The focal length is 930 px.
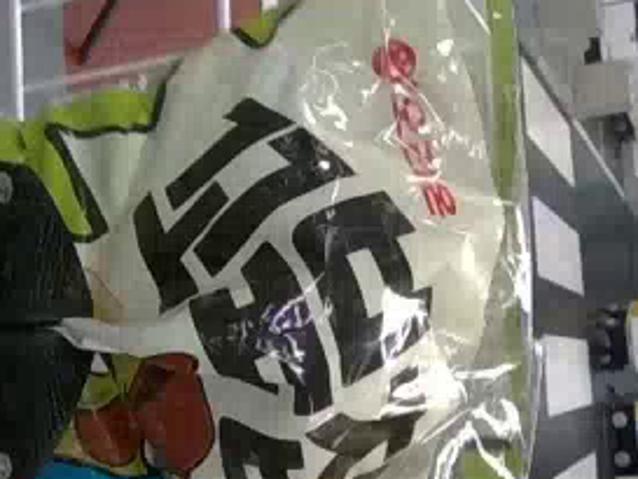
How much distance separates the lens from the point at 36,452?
0.147m

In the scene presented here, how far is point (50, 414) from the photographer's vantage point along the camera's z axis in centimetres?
15.0

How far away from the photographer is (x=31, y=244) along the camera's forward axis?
5.88 inches

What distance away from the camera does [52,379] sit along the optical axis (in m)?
0.151
